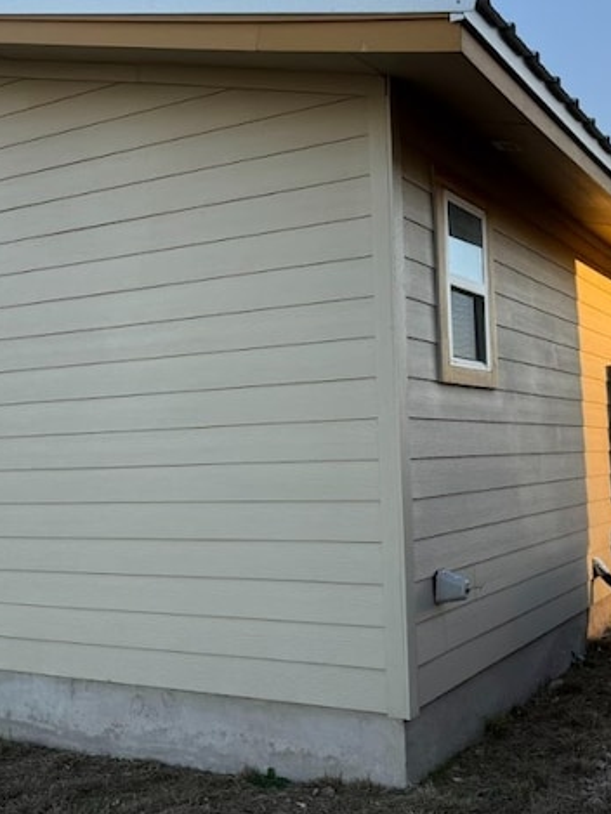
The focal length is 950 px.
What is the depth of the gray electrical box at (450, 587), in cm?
379.3
